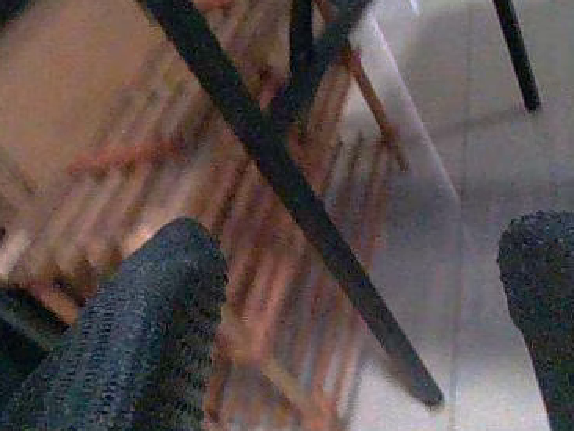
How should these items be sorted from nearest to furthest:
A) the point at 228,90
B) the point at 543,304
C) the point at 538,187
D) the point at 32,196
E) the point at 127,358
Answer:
1. the point at 127,358
2. the point at 543,304
3. the point at 228,90
4. the point at 32,196
5. the point at 538,187

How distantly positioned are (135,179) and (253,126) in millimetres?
184

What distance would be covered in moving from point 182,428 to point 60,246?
0.595m

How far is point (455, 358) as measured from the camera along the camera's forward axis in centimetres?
82.5

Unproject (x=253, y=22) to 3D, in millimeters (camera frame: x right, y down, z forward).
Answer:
(-43, -253, 826)

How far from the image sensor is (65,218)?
0.664m

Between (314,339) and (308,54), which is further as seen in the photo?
(314,339)

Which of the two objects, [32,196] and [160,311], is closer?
[160,311]

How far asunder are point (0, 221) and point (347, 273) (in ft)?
1.399

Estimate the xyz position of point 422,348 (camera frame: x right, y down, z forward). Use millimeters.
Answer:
(185, 181, 855)

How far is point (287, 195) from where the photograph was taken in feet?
1.944

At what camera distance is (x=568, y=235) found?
0.087 meters

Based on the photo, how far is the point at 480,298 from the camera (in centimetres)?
85.9

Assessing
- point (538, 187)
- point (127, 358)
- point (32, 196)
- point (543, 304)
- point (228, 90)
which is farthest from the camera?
point (538, 187)

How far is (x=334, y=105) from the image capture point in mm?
1061

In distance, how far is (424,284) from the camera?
91.7cm

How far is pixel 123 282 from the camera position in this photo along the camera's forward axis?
81 millimetres

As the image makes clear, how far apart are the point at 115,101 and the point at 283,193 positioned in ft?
1.676

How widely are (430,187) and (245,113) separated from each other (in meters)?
0.565

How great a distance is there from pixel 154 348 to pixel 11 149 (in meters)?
0.850

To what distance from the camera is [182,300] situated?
82 millimetres

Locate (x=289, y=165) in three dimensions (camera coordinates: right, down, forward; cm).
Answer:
(0.3, -4.6, 58.0)

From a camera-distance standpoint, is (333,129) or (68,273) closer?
(68,273)
